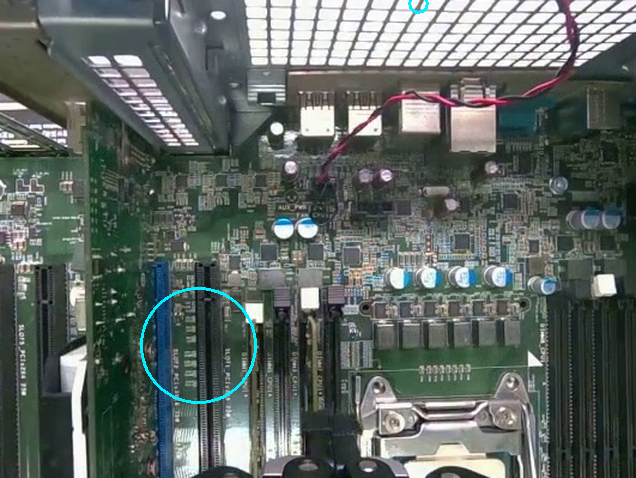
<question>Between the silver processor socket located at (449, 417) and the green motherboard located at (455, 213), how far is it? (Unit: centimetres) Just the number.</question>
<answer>8.3</answer>
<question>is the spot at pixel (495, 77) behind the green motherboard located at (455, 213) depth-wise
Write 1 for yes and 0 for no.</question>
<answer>0</answer>
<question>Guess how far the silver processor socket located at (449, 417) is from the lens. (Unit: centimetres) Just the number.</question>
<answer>19.2</answer>
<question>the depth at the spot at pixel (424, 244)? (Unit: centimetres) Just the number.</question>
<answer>19.7</answer>
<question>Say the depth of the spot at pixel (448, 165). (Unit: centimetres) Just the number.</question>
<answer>19.8</answer>
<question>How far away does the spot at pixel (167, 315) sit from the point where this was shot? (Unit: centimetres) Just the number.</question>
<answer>18.4</answer>
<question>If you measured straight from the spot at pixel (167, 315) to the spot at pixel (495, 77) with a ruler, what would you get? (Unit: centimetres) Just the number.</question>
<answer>14.9</answer>
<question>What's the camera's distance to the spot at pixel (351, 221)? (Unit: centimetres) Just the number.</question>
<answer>19.5</answer>
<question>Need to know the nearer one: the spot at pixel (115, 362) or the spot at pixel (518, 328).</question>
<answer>spot at pixel (115, 362)</answer>
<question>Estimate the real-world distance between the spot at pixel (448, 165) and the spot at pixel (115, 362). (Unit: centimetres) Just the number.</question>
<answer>14.5</answer>
